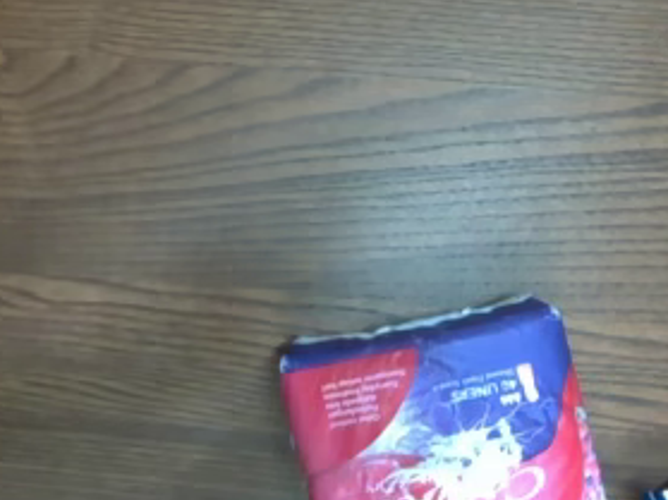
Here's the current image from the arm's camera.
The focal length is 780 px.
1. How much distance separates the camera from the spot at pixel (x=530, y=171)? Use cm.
42.2 centimetres
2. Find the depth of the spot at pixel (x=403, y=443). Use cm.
35.5 centimetres
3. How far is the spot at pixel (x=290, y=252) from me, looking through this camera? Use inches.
16.5 inches
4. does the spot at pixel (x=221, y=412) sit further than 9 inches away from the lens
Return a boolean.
true
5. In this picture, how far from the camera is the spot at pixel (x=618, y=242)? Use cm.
42.0 centimetres
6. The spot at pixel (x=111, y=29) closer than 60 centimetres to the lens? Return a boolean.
true
